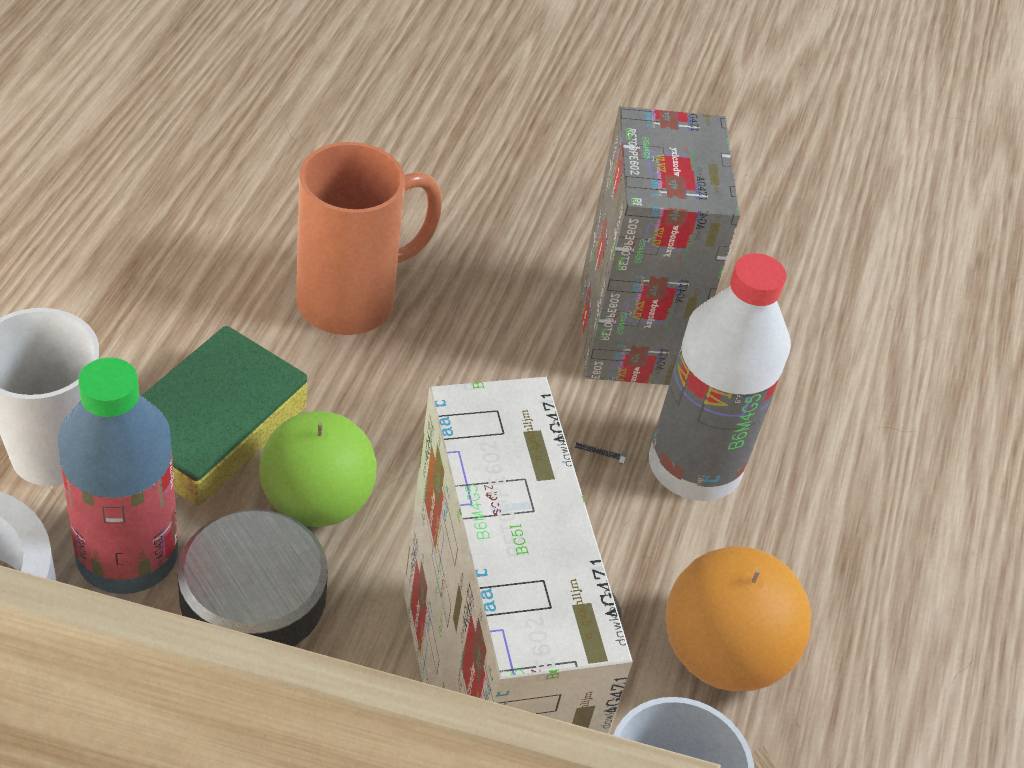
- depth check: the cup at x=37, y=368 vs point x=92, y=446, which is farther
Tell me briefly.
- It would be the cup at x=37, y=368.
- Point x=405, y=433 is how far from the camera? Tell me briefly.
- It's 101.4 centimeters away.
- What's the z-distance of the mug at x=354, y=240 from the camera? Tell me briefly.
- Looks like 99.8 centimeters.
